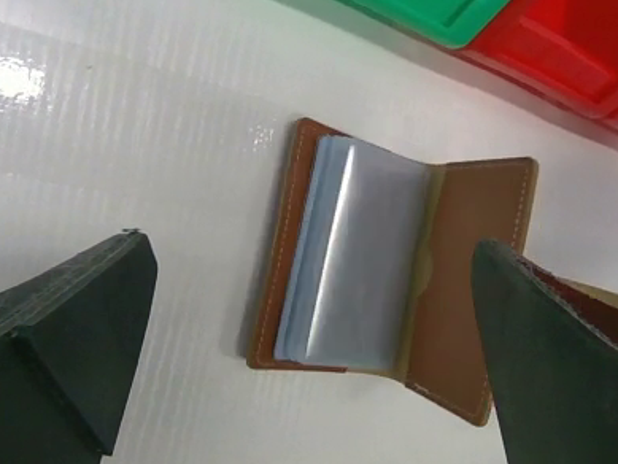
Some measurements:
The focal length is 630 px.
Prompt: Quick check: fingertips to the card holder located at column 478, row 202, along the approach axis, how far, in mm? Return JSON.
Response: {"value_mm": 75}

Prompt: sideways offset the card holder located at column 478, row 202 vs gripper
Measure in mm. Return JSON. Use signs: + is right.
Response: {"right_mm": 67}

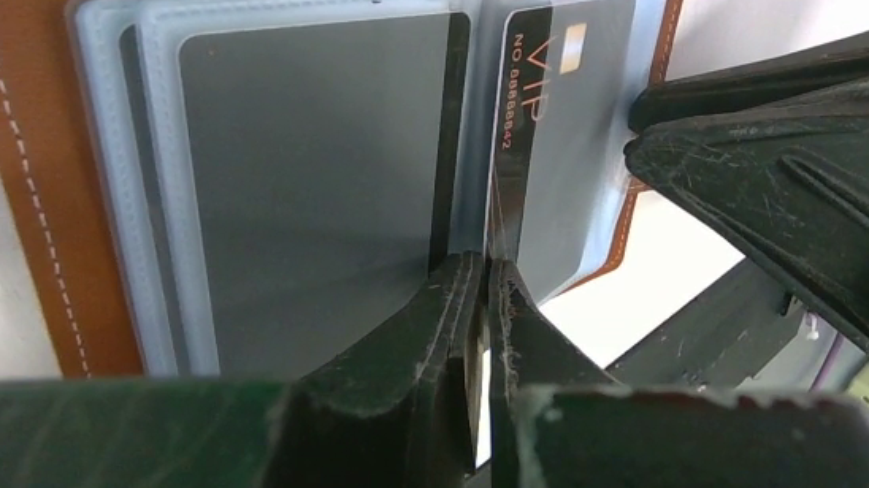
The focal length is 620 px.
Prompt: sideways offset the card holder located at column 224, row 132 vs gripper
Measure in mm. Return JSON. Positive means right.
Response: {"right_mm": -41}

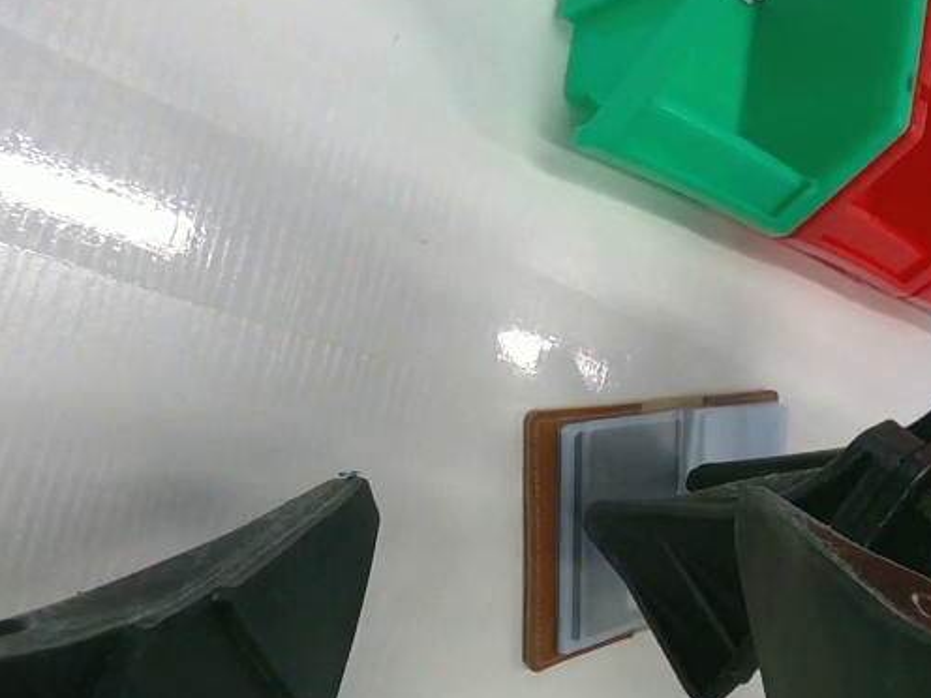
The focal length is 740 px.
Prompt: sideways offset the green bin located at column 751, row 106 vs gripper
Measure in mm. Return JSON. Use signs: + is right.
Response: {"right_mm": 81}

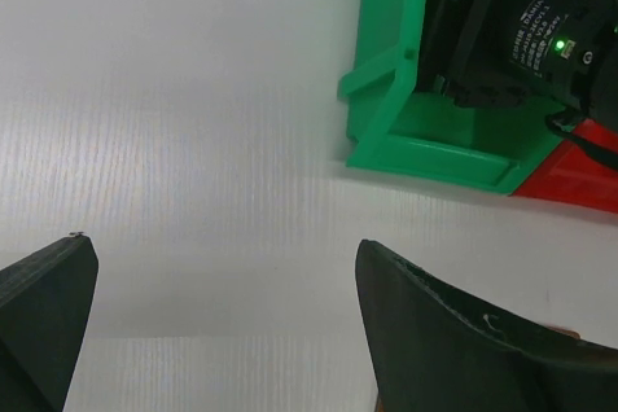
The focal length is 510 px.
Prompt: sideways offset the green bin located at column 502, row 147 vs gripper
Measure in mm. Return JSON. Use signs: + is right.
Response: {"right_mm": 177}

